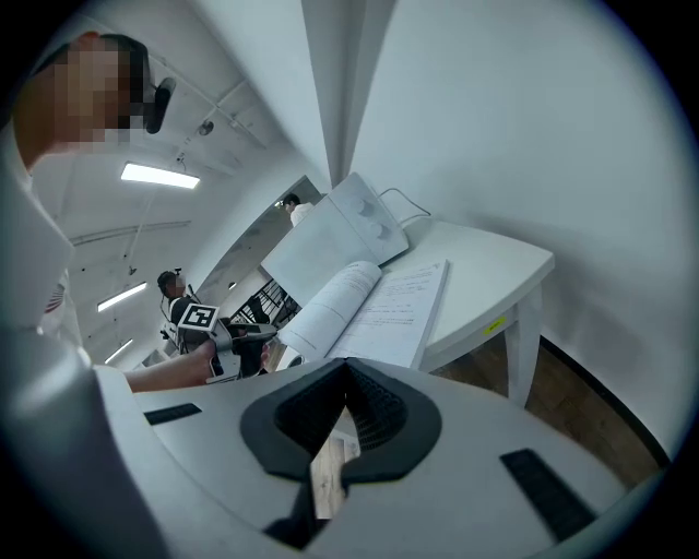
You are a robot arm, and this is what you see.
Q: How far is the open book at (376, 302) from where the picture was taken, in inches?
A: 13.1
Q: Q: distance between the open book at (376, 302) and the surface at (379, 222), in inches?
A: 8.3
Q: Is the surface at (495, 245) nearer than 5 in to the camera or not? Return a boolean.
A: false
